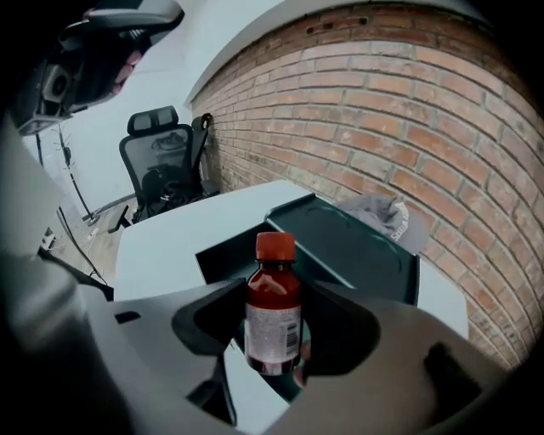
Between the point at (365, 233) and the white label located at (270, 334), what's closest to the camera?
white label located at (270, 334)
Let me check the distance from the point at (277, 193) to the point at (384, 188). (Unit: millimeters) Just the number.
330
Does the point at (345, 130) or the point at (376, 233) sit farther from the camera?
point at (345, 130)
